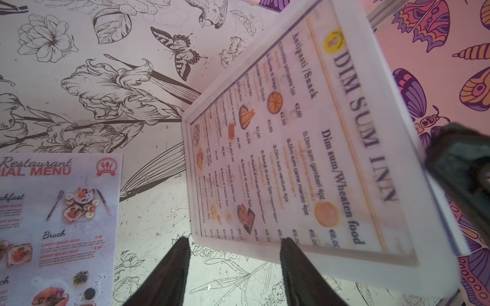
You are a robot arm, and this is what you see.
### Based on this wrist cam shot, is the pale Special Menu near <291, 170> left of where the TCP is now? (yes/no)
No.

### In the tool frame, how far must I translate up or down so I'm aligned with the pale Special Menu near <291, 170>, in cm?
Shift 2.1 cm up.

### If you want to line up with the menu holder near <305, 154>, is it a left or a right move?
For the menu holder near <305, 154>, it's right.

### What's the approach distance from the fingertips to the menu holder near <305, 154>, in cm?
3.9 cm along the approach axis.

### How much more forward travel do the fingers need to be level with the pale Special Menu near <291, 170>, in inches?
Around 1.6 in forward.

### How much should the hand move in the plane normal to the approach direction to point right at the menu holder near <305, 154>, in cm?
Go 4.6 cm right and 3.4 cm up.

